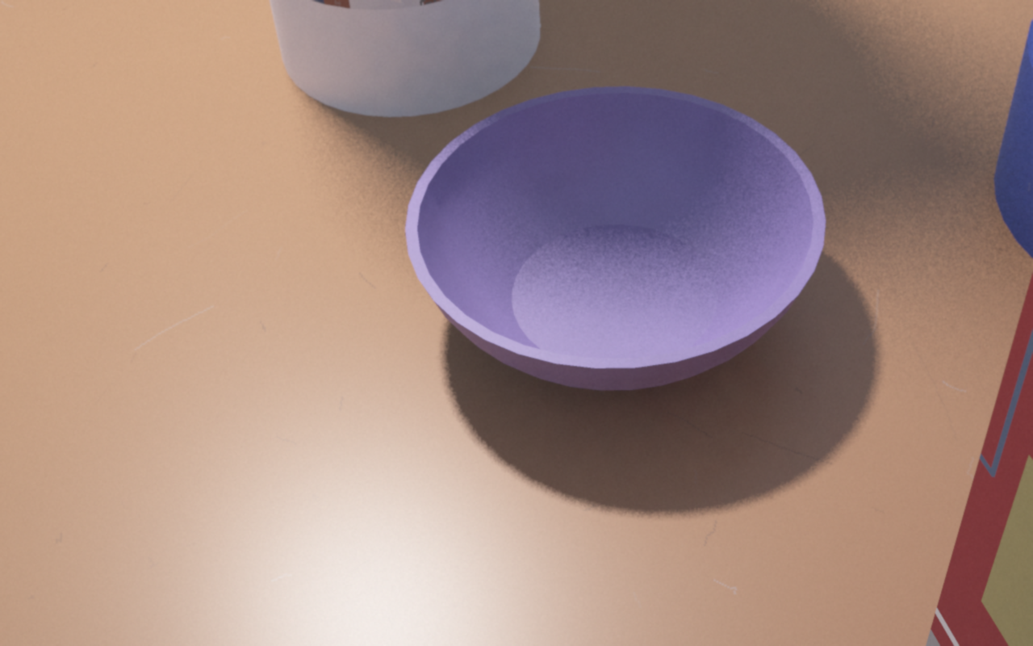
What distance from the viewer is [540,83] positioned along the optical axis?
17.81 inches

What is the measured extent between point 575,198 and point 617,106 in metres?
0.028

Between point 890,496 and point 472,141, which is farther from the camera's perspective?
point 472,141

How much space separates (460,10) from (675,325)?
0.406ft

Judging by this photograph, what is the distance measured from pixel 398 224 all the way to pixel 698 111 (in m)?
0.093

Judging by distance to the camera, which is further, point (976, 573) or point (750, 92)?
point (750, 92)

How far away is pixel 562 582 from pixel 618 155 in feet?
0.438

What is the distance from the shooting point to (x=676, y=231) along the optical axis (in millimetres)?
393

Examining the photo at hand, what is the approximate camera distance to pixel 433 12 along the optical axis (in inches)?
16.50

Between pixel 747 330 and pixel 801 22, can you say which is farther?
pixel 801 22

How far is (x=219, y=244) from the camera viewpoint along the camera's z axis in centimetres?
40.8

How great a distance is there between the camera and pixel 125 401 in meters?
0.368

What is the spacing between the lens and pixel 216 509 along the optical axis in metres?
0.341

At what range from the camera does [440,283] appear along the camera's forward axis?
35.6 centimetres

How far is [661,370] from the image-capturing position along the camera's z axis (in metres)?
0.324

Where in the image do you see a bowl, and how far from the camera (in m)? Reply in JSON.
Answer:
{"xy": [615, 235], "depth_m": 0.394}

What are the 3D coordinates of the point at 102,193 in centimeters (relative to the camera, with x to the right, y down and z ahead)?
(-12.7, -4.0, 42.7)

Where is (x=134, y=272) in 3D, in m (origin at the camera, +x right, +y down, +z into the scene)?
(-0.110, -0.014, 0.402)
